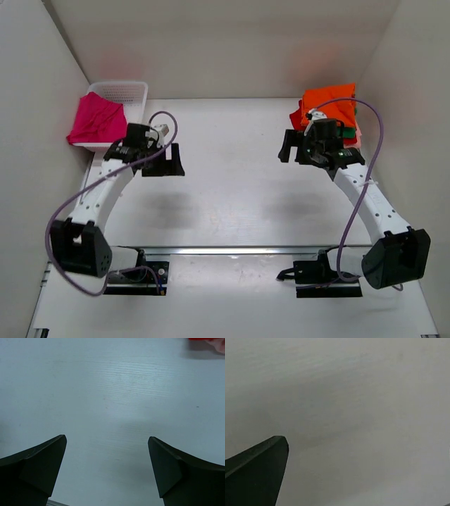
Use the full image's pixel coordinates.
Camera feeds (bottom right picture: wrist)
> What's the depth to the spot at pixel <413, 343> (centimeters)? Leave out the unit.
28.4
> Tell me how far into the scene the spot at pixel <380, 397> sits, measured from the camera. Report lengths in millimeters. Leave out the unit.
296
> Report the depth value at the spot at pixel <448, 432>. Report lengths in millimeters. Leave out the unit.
331
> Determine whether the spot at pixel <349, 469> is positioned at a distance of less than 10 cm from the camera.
No
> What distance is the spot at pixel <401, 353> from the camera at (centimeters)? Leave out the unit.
28.5
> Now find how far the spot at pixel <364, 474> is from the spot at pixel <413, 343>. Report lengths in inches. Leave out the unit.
5.7
